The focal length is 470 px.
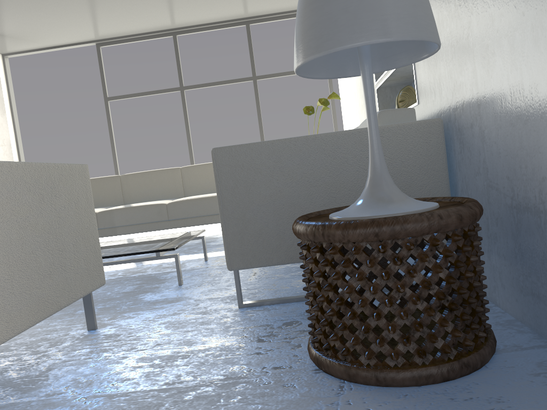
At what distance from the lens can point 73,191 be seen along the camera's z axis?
5.09ft

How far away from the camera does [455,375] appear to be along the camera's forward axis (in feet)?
3.20

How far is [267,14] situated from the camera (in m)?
6.00

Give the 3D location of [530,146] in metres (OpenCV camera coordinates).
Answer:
(0.59, -0.14, 1.08)

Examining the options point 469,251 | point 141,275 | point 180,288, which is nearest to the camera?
point 469,251

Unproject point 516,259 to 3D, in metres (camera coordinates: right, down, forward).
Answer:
(0.63, 0.14, 1.23)

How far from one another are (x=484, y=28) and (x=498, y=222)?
1.72ft

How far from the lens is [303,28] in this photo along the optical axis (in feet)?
3.52

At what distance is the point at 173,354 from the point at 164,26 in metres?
5.44

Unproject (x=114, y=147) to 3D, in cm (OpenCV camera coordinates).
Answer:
(-211, -76, 629)

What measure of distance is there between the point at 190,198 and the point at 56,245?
232 cm

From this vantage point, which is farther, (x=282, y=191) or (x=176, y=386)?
(x=282, y=191)

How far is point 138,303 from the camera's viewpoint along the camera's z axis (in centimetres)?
202

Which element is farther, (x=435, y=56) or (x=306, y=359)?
(x=435, y=56)

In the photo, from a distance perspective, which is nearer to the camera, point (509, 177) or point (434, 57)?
point (509, 177)

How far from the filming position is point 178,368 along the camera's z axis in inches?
48.8

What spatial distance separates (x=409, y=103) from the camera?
2569 millimetres

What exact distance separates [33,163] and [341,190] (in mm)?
963

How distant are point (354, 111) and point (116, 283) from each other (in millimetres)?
2452

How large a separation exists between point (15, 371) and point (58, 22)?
5.05 m

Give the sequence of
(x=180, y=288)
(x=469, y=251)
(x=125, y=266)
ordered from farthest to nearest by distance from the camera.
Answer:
(x=125, y=266) → (x=180, y=288) → (x=469, y=251)

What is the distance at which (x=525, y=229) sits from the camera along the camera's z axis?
1.16 metres

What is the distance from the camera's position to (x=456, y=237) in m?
0.99
